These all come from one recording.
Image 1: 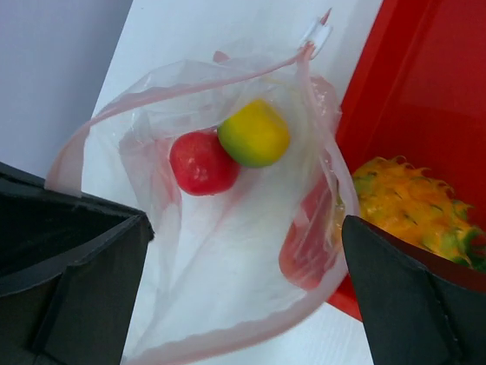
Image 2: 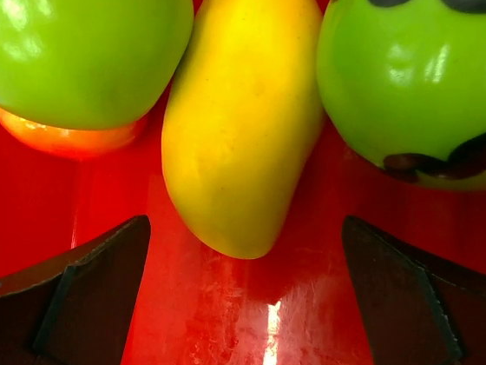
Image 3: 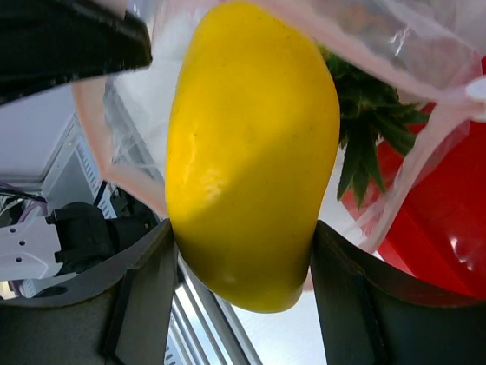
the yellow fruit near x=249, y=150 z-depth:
0.107 metres
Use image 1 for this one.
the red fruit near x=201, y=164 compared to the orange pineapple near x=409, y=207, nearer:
the orange pineapple
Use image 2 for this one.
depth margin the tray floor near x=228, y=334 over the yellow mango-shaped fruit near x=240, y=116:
0.057 metres
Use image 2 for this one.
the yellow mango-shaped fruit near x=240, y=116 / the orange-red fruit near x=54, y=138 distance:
0.097 metres
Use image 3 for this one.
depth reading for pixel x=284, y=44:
0.110 metres
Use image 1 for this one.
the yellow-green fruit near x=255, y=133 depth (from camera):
0.329 metres
